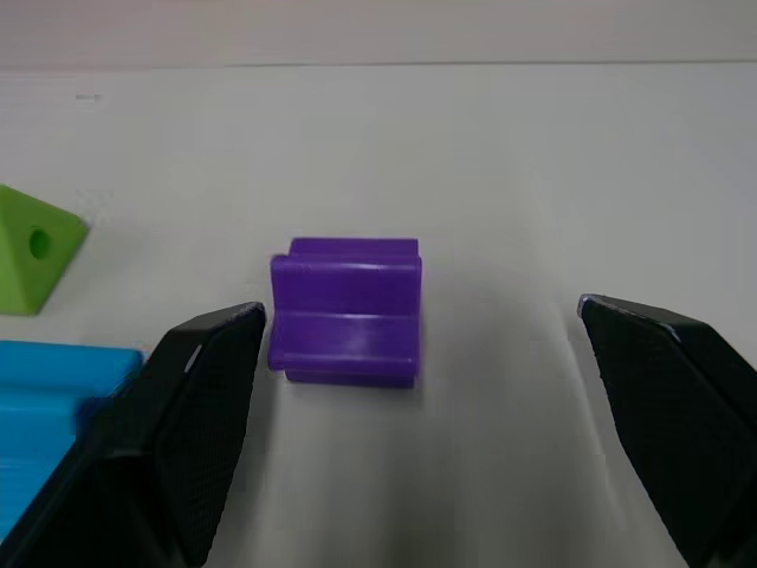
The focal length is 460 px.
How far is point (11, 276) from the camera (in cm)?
10.6
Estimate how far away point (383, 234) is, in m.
0.13
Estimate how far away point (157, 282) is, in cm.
12.0
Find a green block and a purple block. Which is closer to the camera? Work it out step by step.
Green block: at (43, 236), depth: about 11.6 cm
Purple block: at (345, 292), depth: about 9.1 cm
Comparison: 9.1 < 11.6
Closer to the camera: purple block
